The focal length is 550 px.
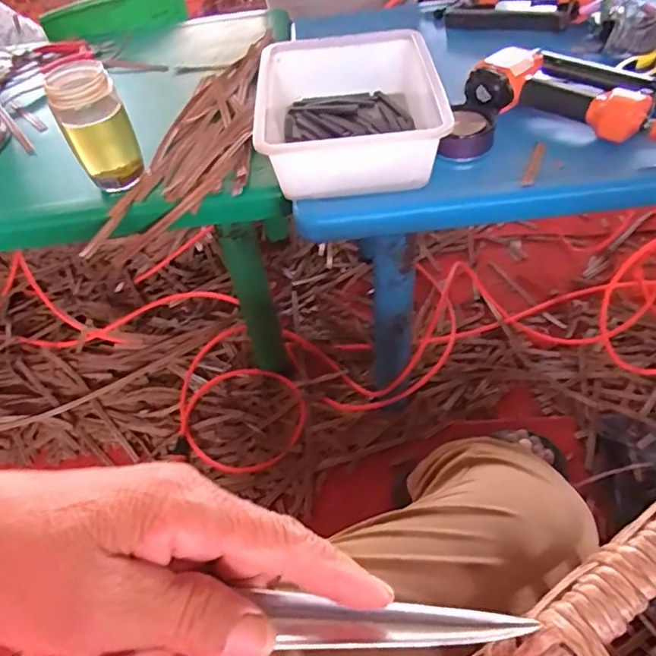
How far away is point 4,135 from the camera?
81.6 centimetres

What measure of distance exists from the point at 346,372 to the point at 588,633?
2.862 ft

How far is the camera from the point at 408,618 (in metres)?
0.203

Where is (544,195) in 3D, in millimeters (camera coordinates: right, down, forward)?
(237, -145, 604)

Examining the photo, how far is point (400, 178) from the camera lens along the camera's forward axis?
0.614m

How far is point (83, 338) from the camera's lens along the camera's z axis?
111.2 cm

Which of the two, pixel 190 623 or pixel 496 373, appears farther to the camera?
pixel 496 373

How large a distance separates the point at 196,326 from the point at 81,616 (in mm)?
1047

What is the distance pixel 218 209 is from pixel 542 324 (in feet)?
2.366

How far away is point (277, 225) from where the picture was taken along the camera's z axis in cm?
137.4

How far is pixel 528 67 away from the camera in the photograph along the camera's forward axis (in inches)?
26.39

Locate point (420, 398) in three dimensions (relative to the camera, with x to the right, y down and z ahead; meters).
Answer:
(0.171, 0.132, 1.020)

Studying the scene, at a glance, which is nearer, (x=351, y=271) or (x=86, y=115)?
(x=86, y=115)

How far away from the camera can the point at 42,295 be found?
1254 mm

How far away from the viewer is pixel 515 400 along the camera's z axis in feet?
3.299

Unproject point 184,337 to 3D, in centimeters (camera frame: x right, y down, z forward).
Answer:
(-30.6, 2.0, 117.0)

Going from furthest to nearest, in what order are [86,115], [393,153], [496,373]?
1. [496,373]
2. [86,115]
3. [393,153]

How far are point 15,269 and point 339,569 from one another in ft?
4.197

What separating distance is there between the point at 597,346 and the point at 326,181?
2.304 ft

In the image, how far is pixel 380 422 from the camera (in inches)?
38.81

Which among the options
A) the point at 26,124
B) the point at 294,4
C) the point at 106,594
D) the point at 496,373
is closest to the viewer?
the point at 106,594

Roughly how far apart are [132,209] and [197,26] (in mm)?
531

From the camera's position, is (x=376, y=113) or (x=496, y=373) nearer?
(x=376, y=113)
